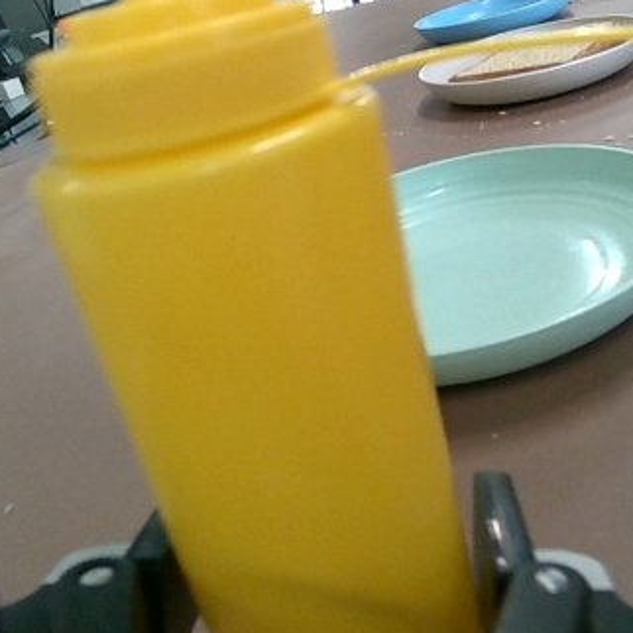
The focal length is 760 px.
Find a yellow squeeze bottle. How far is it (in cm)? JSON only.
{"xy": [219, 199], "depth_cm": 8.0}
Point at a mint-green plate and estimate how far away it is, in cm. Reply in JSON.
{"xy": [537, 244], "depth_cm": 35.0}
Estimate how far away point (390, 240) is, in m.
0.097
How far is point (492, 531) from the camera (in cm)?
13.0
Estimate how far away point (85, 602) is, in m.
0.108
